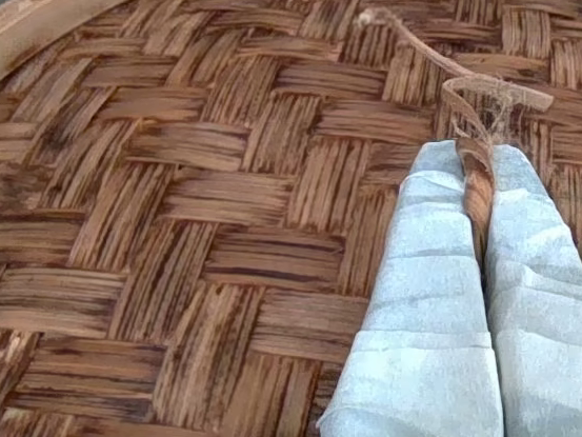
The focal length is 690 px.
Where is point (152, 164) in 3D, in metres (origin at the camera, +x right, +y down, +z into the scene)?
(-0.032, -0.013, 0.171)

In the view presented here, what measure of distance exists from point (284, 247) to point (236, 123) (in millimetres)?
42

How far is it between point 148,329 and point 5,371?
2.7 cm

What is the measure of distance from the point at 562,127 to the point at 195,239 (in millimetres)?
96

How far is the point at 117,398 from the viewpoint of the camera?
5.40 inches

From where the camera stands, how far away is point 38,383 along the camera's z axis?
0.464 ft

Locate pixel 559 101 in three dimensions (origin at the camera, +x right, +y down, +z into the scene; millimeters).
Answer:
(72, -32, 174)

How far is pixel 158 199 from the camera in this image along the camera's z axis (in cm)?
16.4

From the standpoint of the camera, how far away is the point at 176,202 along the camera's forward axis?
0.163 m

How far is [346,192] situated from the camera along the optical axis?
0.160m

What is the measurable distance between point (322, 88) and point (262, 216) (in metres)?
0.045

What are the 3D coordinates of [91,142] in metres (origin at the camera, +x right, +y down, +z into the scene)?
(-0.048, -0.019, 0.177)

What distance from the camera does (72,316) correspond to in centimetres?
14.8

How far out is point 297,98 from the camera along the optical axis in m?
0.182

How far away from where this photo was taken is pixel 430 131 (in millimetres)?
169

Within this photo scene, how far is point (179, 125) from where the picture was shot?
0.586 feet

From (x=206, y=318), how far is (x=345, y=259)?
0.031 metres
